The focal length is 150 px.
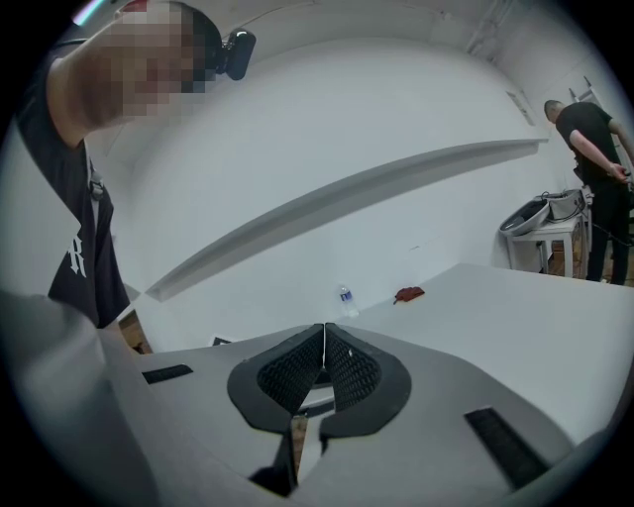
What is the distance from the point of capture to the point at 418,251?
764 millimetres

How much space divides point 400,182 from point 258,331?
131.2cm

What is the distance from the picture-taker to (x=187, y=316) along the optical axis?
0.987 m

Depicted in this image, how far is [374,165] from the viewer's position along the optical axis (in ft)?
2.114

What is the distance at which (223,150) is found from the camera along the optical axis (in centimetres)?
73.4

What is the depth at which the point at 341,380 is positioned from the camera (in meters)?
0.080

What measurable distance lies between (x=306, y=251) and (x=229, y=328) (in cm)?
83.0

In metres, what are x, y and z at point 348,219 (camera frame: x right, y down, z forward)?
(0.166, -0.179, 0.804)

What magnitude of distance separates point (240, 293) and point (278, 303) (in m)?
0.277

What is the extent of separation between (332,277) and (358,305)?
0.222 meters

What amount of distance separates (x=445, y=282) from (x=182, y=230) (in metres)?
1.602

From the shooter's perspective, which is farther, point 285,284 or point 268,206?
point 285,284

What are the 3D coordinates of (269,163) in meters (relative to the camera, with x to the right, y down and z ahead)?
(-0.253, -0.464, 0.703)

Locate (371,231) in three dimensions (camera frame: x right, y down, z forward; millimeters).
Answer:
(297, -113, 793)

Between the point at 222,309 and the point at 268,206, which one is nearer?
the point at 268,206

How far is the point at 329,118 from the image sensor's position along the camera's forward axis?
2.197 ft

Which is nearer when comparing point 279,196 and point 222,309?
point 279,196

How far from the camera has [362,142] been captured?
2.138 ft

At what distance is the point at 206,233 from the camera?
76.1cm

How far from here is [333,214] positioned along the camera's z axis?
812 mm

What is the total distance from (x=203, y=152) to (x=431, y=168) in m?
1.483
